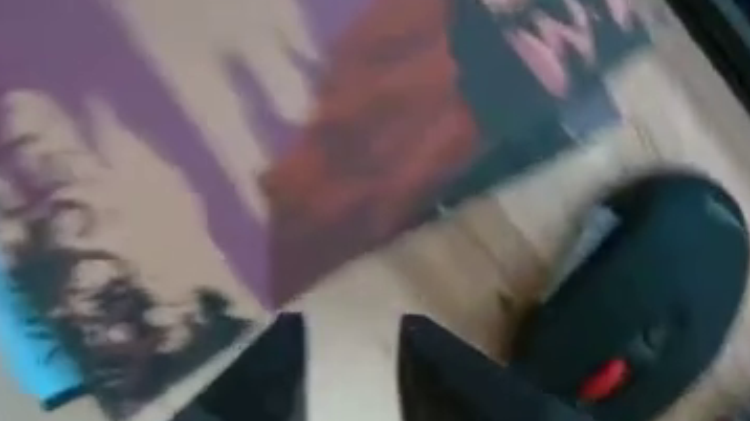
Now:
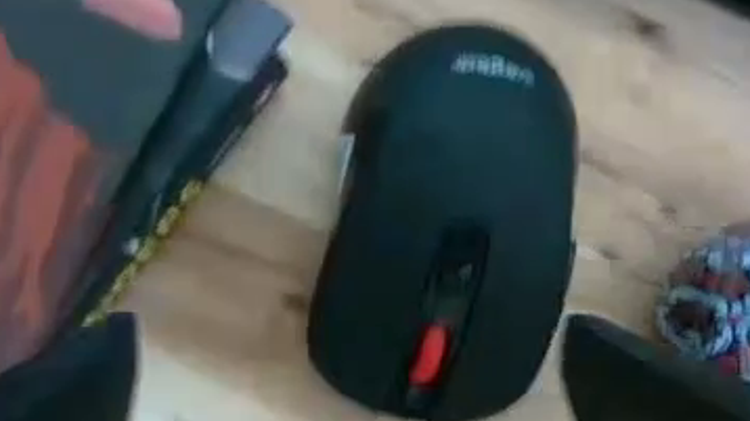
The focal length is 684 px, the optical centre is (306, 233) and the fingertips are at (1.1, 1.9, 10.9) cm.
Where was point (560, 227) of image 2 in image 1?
[721, 339]
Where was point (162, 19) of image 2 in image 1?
[552, 76]
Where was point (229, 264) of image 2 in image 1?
[472, 251]
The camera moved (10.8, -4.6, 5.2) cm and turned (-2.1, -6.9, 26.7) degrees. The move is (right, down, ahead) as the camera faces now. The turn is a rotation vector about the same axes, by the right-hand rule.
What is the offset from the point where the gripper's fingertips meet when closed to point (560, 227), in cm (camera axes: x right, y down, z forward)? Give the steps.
In image 1: (721, 339)
Lens distortion: small
Corrected for the turn = (721, 339) rotated by (2.1, 6.9, -26.7) degrees = (839, 88)
Parallax in x = 839 − 560 = 279 px
Pixels from centre = 839 − 306 = 533 px
Depth = (focal length × move right − pixels from centre × move ahead) ÷ parallax = (684 × 10.8 − 533 × 5.2) ÷ 279 = (7387.2 − 2771.6) ÷ 279 = 4615.6 ÷ 279 = 16.5 cm
Right of the camera = (x − centre x) × depth ÷ focal length = (560 − 306) × 16.5 ÷ 684 = 6.1 cm
Down from the camera = (y − centre y) × depth ÷ focal length = (227 − 233) × 16.5 ÷ 684 = -0.1 cm
Offset = (right, down, depth) − fingertips = (6.1, -0.1, 16.5) − (1.1, 1.9, 10.9) = (5.0, -2.0, 5.6) cm
Between the fingers? no
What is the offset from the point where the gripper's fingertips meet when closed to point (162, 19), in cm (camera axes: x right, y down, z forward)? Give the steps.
In image 1: (552, 76)
Lens distortion: small
Corrected for the turn = (552, 76) rotated by (2.1, 6.9, -26.7) degrees = (539, -77)
Parallax in x = 539 − 162 = 377 px
Pixels from centre = 539 − 306 = 233 px
Depth = (focal length × move right − pixels from centre × move ahead) ÷ parallax = (684 × 10.8 − 233 × 5.2) ÷ 377 = (7387.2 − 1211.6) ÷ 377 = 6175.6 ÷ 377 = 16.4 cm
Right of the camera = (x − centre x) × depth ÷ focal length = (162 − 306) × 16.4 ÷ 684 = -3.5 cm
Down from the camera = (y − centre y) × depth ÷ focal length = (19 − 233) × 16.4 ÷ 684 = -5.1 cm
Offset = (right, down, depth) − fingertips = (-3.5, -5.1, 16.4) − (1.1, 1.9, 10.9) = (-4.6, -7.0, 5.5) cm
Between the fingers? no
